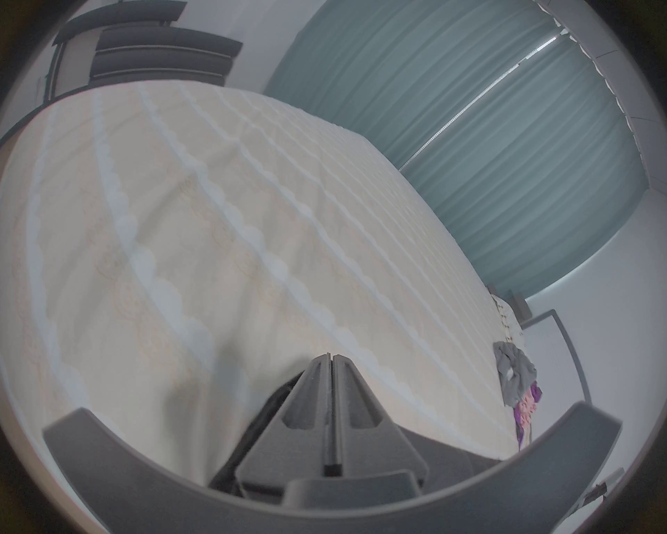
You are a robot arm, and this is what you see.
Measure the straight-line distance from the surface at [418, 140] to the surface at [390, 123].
approx 26.6 centimetres
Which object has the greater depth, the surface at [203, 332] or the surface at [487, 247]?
The more distant is the surface at [487, 247].
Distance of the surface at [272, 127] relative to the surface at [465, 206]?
About 154.1 centimetres, straight-line.
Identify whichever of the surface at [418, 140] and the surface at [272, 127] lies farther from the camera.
It would be the surface at [418, 140].
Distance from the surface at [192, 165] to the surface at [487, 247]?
Looks like 188.0 centimetres.
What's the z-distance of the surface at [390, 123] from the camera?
Estimated at 119.6 centimetres.
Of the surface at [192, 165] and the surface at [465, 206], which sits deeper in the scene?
The surface at [465, 206] is deeper.
